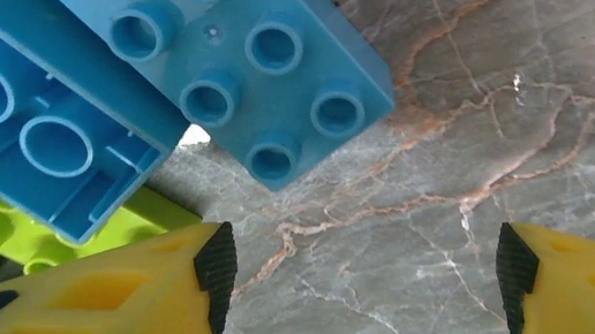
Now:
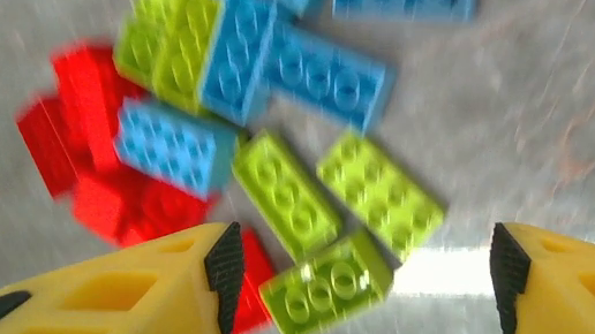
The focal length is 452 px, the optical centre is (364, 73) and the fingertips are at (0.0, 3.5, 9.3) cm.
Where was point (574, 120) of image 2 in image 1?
[422, 38]
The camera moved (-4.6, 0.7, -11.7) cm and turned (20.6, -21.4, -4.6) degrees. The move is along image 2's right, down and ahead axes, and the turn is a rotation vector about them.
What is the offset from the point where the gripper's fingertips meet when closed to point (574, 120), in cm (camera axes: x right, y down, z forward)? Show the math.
Same point in image 1: (422, 38)
Lens distortion: small
Corrected for the turn = (422, 38) rotated by (-20.6, 21.4, 4.6) degrees = (616, 226)
Disparity in y = 226 - 120 = 106 px
Pixels from centre = 226 - 73 = 153 px
Depth = (focal length * move down - pixels from centre * move ahead) / disparity = (452 * 0.7 - 153 * (-11.7)) / 106 = (316.4 - (-1790.1)) / 106 = 2106.5 / 106 = 19.9 cm
Right of the camera = (x - centre x) * depth / focal length = (574 - 364) * 19.9 / 452 = 9.2 cm
Down from the camera = (y - centre y) * depth / focal length = (120 - 73) * 19.9 / 452 = 2.1 cm
From the fingertips = (right, down, depth) - fingertips = (9.2, 2.1, 19.9) - (0.0, 3.5, 9.3) = (9.2, -1.4, 10.6) cm
Between the fingers? no
